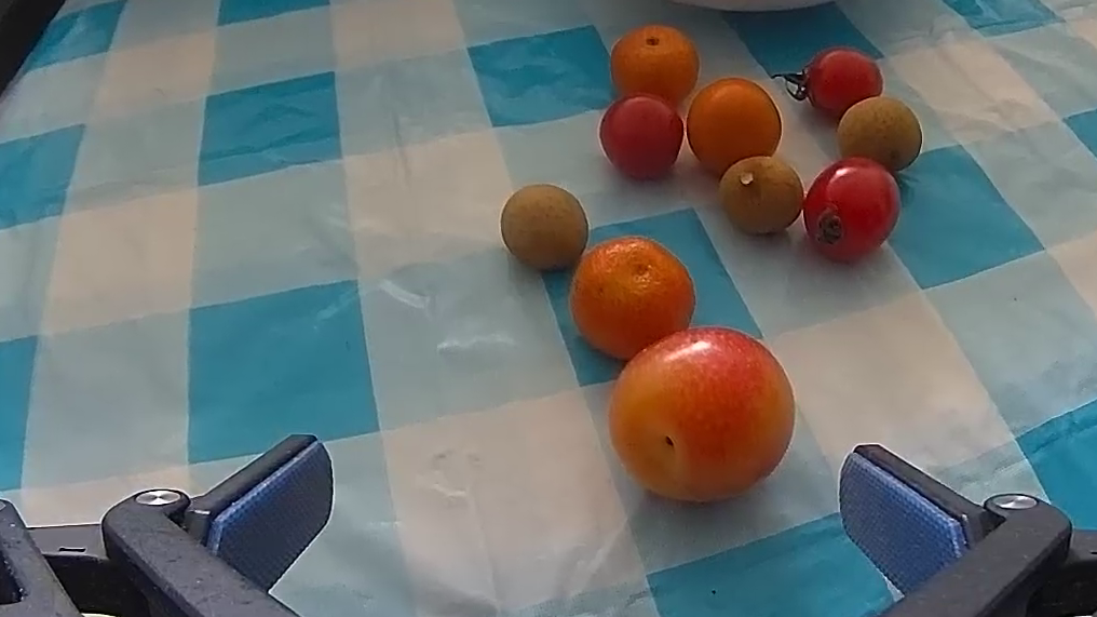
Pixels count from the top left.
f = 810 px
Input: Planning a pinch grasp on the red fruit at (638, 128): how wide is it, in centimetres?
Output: 2.6 centimetres or so.
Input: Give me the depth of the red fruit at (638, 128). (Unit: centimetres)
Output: Close to 25.1 centimetres.
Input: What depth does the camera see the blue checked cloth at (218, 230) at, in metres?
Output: The blue checked cloth at (218, 230) sits about 0.243 metres away.
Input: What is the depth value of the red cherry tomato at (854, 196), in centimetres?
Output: I'd say 22.4 centimetres.
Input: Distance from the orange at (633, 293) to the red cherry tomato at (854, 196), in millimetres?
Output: Estimated: 74 millimetres.
